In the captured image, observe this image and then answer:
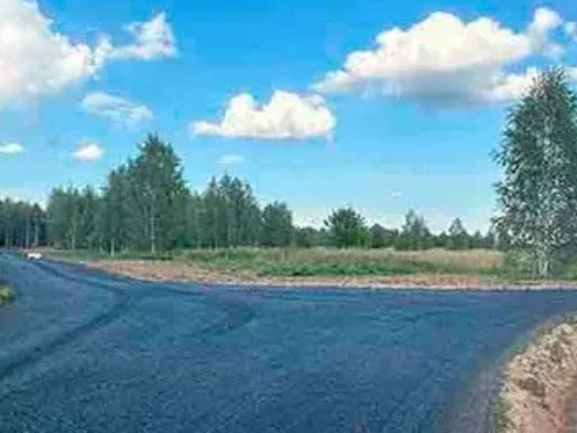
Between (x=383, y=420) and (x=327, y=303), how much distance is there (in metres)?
15.0

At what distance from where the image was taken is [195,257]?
66086mm

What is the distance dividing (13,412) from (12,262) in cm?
5056

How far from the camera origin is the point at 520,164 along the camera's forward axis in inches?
1572

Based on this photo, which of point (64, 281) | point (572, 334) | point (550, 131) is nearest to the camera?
point (572, 334)

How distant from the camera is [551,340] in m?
14.9

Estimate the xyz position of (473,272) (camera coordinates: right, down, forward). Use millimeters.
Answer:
(11165, 3383, 43255)

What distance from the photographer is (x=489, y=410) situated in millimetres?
9230

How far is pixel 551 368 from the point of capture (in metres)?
12.5

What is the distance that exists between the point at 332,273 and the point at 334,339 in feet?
81.3

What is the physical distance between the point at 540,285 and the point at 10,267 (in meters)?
33.0

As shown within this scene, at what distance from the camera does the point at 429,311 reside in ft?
70.0

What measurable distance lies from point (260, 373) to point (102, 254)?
70.9 metres

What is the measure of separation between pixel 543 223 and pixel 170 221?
134ft

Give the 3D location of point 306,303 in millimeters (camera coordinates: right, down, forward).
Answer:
(591, 2885, 23573)

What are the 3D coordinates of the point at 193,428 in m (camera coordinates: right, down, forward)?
(-1.11, 2.48, 8.25)

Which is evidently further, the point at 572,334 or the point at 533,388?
the point at 572,334

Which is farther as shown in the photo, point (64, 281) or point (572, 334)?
point (64, 281)

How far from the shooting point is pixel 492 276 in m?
38.3

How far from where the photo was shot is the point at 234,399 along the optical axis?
31.8ft

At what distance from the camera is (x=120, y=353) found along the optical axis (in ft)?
42.8

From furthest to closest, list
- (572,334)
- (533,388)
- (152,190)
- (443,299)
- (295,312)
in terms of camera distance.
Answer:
(152,190), (443,299), (295,312), (572,334), (533,388)

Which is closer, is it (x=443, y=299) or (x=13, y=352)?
(x=13, y=352)
